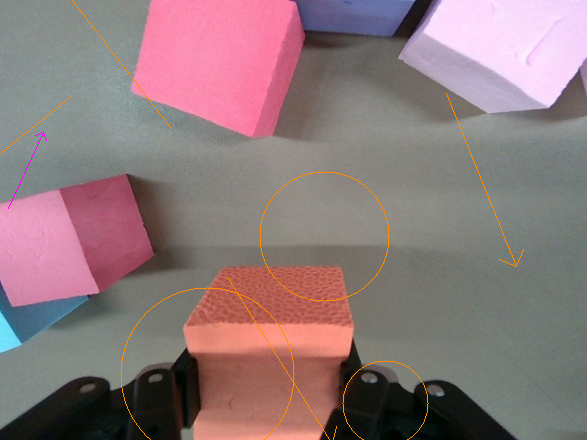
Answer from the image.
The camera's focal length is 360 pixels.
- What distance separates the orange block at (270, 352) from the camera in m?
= 0.131
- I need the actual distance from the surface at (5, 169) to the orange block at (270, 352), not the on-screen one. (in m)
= 0.242
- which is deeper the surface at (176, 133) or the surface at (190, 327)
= surface at (176, 133)
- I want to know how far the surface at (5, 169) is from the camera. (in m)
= 0.247
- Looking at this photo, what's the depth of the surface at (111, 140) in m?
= 0.234
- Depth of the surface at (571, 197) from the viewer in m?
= 0.213
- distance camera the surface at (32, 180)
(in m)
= 0.247
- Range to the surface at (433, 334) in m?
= 0.245
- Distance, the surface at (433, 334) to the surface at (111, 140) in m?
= 0.254
